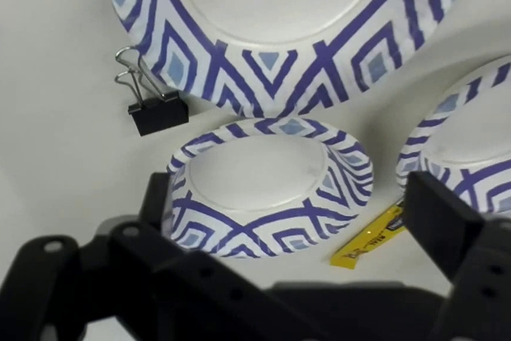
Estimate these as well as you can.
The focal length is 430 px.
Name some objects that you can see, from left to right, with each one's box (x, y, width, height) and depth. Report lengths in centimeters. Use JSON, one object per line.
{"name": "black binder clip", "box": [114, 47, 75, 89], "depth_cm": 26.0}
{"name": "patterned paper bowl", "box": [164, 117, 209, 141], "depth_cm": 33.5}

